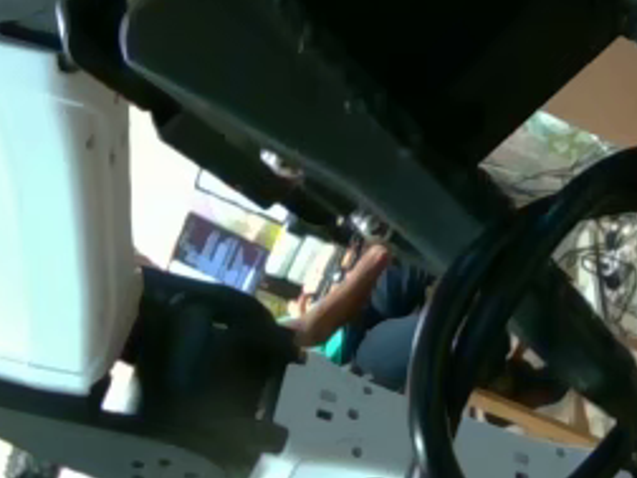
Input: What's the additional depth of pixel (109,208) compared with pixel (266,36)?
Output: 202 mm.
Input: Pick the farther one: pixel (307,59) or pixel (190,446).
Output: Pixel (190,446).
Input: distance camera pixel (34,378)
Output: 361 mm.
